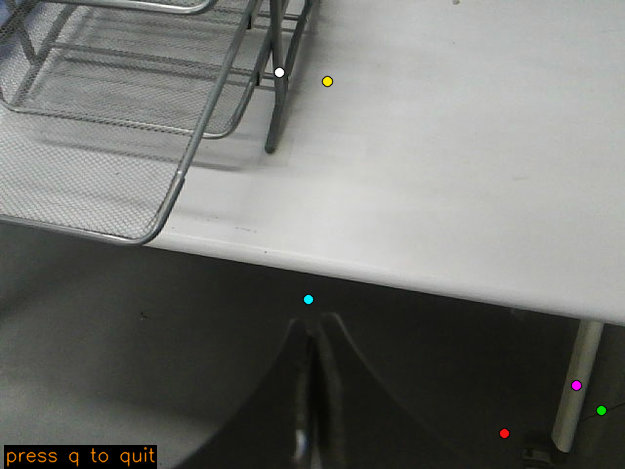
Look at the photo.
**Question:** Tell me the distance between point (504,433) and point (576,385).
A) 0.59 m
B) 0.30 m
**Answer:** B) 0.30 m

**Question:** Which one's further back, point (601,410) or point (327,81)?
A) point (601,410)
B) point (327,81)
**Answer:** A) point (601,410)

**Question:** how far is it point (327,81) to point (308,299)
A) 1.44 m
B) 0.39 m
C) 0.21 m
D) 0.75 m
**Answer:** D) 0.75 m

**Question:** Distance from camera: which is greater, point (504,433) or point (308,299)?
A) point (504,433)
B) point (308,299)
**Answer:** B) point (308,299)

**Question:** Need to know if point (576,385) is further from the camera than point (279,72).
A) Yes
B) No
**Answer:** A) Yes

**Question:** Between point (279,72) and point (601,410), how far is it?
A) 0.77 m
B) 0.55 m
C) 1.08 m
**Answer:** A) 0.77 m

